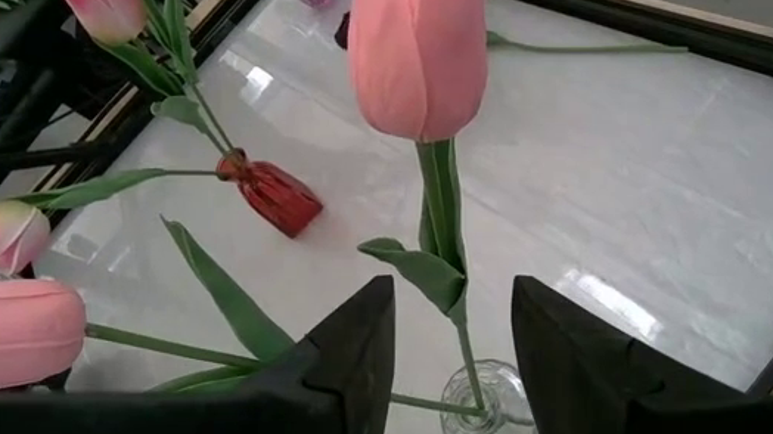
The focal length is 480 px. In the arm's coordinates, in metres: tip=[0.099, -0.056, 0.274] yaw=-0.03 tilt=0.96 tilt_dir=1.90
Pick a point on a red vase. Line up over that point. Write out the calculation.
Red vase: pixel (279, 197)
Where the gripper would land: (606, 422)
Offset right in the picture ≈ -0.276 m
Offset up in the picture ≈ 0.226 m
Picture right, in the arm's axes = (cos(yaw), sin(yaw)) = (cos(-0.03), sin(-0.03)) = (1.000, -0.030)
Picture up, in the arm's axes = (-sin(yaw), cos(yaw)) = (0.030, 1.000)
Move = offset right × picture right + offset up × picture up = -0.276 × (1.000, -0.030) + 0.226 × (0.030, 1.000) = (-0.269, 0.234) m
Target = tip + move = (0.099, -0.056) + (-0.269, 0.234) = (-0.170, 0.178) m
Distance to move = √((-0.269)² + 0.234²) = 0.357 m
Lined up already (within 0.02 m)? 0.357 ≥ 0.02, so no
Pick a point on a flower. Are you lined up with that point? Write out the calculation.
Flower: pixel (418, 12)
Where the gripper would land: (606, 422)
Offset right in the picture ≈ 0.013 m (as if seen from straight overhead; perspective puts the point's pixel left of the landing spot)
Offset up in the picture ≈ 0.040 m
Picture right, in the arm's axes = (cos(yaw), sin(yaw)) = (cos(-0.03), sin(-0.03)) = (1.000, -0.030)
Picture up, in the arm's axes = (-sin(yaw), cos(yaw)) = (0.030, 1.000)
Move = offset right × picture right + offset up × picture up = 0.013 × (1.000, -0.030) + 0.040 × (0.030, 1.000) = (0.014, 0.040) m
Target = tip + move = (0.099, -0.056) + (0.014, 0.040) = (0.113, -0.016) m
Distance to move = √(0.014² + 0.040²) = 0.042 m
Lined up (within 0.02 m)? 0.042 ≥ 0.02, so no
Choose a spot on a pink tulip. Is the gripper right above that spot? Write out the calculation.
Pink tulip: pixel (8, 325)
Where the gripper would land: (606, 422)
Offset right in the picture ≈ -0.131 m
Offset up in the picture ≈ 0.002 m
Picture right, in the arm's axes = (cos(yaw), sin(yaw)) = (cos(-0.03), sin(-0.03)) = (1.000, -0.030)
Picture up, in the arm's axes = (-sin(yaw), cos(yaw)) = (0.030, 1.000)
Move = offset right × picture right + offset up × picture up = -0.131 × (1.000, -0.030) + 0.002 × (0.030, 1.000) = (-0.131, 0.006) m
Target = tip + move = (0.099, -0.056) + (-0.131, 0.006) = (-0.032, -0.050) m
Distance to move = √((-0.131)² + 0.006²) = 0.131 m
Lined up (within 0.02 m)? 0.131 ≥ 0.02, so no
